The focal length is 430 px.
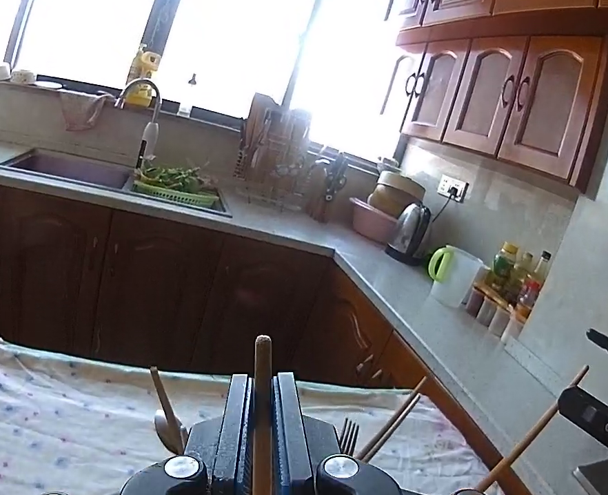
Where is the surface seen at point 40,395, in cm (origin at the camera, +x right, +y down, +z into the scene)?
(-31.9, 17.8, 42.3)

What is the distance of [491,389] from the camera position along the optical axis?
0.769 metres

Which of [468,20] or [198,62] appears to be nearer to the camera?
[468,20]

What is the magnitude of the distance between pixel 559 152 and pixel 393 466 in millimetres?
855

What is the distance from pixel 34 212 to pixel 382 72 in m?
1.612

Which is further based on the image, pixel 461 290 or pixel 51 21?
pixel 51 21

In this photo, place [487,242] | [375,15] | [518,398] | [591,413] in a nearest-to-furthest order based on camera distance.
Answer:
[591,413]
[518,398]
[487,242]
[375,15]

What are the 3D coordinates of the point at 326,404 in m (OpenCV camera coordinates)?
(0.038, 0.243, 0.631)

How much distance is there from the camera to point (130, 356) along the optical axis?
133.5 centimetres

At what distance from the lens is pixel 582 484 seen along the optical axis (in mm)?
513

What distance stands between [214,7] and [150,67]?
1.442ft

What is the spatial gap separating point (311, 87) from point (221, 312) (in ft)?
3.875

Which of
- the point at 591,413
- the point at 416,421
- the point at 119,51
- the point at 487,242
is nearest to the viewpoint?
the point at 591,413

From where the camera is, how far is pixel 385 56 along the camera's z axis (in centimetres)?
189.3

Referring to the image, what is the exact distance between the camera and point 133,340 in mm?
1317

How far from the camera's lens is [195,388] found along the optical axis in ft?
1.814

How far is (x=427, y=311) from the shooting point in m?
1.118

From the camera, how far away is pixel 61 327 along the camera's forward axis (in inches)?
48.23

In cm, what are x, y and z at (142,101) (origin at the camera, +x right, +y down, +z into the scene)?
(-63.3, -59.8, 155.3)

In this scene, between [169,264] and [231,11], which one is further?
[231,11]

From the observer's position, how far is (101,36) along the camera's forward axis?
5.251 feet

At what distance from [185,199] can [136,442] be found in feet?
3.286

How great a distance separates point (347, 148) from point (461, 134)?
0.817m
